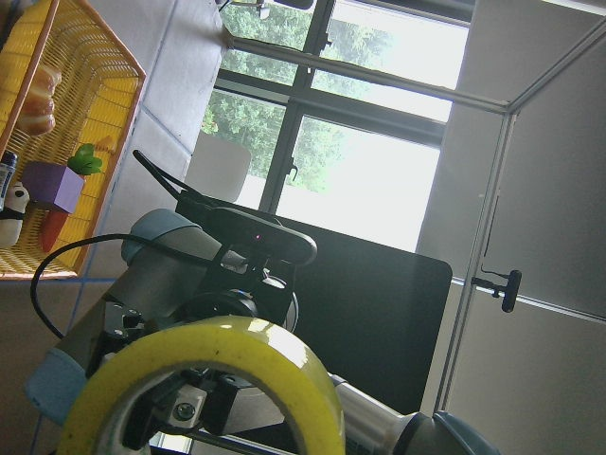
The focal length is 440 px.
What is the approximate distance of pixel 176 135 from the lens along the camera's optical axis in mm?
1216

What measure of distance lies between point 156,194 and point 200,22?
0.471 metres

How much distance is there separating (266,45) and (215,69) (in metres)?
0.176

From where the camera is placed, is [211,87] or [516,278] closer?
[516,278]

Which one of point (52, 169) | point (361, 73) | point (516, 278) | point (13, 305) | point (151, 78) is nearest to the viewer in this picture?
point (52, 169)

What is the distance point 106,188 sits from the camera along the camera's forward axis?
801 mm

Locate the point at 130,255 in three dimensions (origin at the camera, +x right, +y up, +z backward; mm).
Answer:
(-170, -25, -433)

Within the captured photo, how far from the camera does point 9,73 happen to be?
1.804 ft

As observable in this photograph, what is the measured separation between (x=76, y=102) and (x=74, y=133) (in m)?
0.052

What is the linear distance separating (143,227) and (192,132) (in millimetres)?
955

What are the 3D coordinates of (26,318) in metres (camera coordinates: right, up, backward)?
(-0.483, -0.153, -0.765)

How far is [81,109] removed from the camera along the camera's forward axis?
0.757m

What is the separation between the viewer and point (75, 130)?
756 mm

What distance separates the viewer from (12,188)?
23.41 inches

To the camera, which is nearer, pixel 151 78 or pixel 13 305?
pixel 13 305

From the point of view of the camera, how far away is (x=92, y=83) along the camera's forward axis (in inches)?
30.20

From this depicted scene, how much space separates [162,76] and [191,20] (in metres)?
0.191

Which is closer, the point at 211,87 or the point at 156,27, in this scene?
the point at 156,27

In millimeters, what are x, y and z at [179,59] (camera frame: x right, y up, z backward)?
(-310, 427, -1101)

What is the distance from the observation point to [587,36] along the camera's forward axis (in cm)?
108.1

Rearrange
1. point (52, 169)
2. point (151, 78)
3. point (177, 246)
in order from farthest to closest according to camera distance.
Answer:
point (151, 78), point (52, 169), point (177, 246)

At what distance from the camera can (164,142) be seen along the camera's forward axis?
3.754ft

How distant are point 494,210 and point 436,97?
1.277 feet
